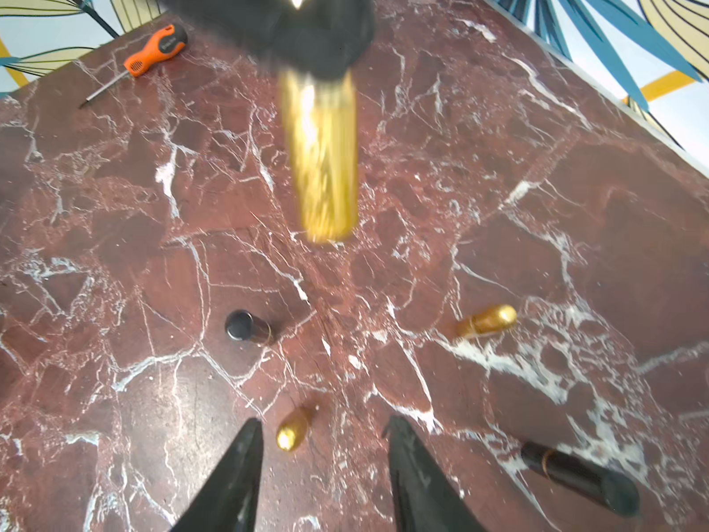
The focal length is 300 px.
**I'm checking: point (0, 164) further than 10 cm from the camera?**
yes

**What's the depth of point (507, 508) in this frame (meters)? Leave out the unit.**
0.245

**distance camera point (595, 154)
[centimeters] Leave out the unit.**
34.8

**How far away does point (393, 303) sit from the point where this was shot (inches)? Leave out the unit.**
11.2

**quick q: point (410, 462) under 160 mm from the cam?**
yes

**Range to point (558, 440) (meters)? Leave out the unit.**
0.262

